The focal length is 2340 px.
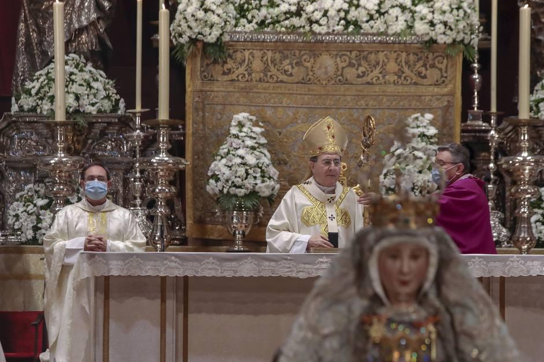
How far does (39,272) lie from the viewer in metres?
18.7

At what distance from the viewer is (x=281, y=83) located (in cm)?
1915

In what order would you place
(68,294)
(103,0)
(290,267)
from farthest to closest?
(103,0) > (68,294) > (290,267)

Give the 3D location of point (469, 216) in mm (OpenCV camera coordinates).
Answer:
(1247, 223, 14798)

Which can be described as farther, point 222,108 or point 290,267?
point 222,108

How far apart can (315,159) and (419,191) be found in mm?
4753

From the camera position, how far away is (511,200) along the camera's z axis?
19153 millimetres

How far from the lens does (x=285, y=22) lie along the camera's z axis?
18.8 metres

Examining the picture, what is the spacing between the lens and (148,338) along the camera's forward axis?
13.9 meters

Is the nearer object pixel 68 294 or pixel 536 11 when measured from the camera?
pixel 68 294

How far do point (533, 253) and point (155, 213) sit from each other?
15.5 ft

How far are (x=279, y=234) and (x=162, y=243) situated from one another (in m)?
1.42

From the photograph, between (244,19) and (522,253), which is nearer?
(522,253)

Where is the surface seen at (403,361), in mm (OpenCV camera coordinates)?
(442, 605, 7850)

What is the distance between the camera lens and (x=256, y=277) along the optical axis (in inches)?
554

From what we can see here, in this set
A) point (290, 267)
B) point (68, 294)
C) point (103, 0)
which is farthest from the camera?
point (103, 0)

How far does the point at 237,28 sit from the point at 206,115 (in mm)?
766

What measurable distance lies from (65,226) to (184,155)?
287cm

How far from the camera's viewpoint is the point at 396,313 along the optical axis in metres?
7.93

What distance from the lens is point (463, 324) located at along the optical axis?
26.3ft

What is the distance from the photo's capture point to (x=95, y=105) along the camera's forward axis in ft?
62.0

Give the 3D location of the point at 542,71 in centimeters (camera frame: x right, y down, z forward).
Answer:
(230, -93, 1988)

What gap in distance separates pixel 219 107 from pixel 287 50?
72cm
